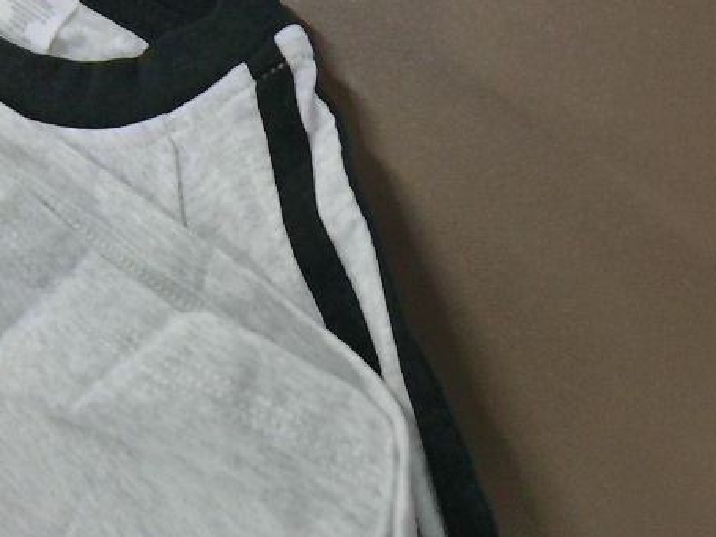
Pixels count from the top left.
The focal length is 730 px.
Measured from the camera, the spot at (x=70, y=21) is 22.7cm away.
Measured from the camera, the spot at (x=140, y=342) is 22.0cm away.
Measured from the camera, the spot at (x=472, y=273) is 19.8cm away.
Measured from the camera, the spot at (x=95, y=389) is 22.5cm away.
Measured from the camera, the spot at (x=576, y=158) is 19.2cm away.
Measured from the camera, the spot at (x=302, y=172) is 20.7cm away.
